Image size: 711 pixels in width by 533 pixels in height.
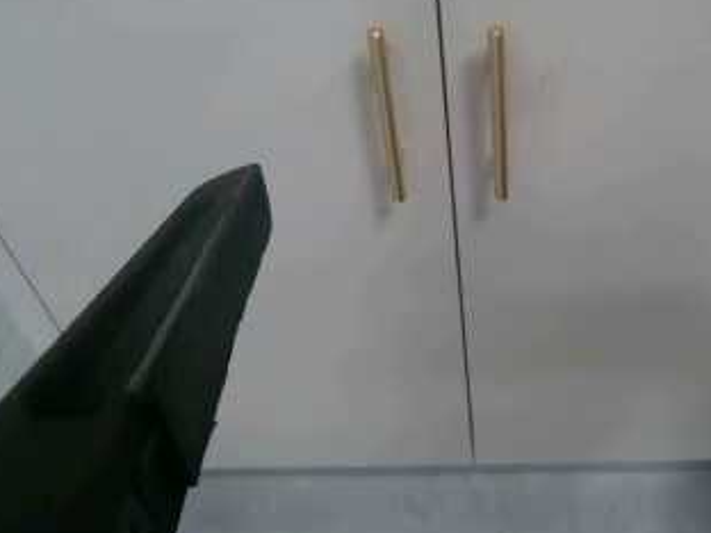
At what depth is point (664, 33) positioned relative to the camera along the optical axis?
1.462 ft

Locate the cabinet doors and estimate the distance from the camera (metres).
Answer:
(680, 258), 0.593 metres

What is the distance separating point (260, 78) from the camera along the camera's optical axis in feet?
1.687

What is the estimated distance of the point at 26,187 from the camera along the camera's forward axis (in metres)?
0.618

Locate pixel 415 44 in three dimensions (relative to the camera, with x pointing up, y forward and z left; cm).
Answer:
(14.7, 47.8, -3.9)

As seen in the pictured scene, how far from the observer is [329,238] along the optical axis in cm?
61.9

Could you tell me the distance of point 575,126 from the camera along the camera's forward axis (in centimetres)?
51.0

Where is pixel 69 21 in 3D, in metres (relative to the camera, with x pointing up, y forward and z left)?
(0.160, 0.503, 0.184)

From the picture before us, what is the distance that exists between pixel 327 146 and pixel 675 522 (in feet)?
2.146

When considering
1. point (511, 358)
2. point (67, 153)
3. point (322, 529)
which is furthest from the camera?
point (322, 529)

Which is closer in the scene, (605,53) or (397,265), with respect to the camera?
(605,53)

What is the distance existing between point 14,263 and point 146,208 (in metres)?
0.146

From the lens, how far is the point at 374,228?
0.607m

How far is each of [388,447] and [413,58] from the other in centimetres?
49.6

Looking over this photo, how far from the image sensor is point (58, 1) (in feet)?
1.617

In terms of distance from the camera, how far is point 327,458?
0.863 m

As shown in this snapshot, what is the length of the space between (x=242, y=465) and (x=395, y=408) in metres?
0.209

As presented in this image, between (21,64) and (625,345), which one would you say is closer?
(21,64)
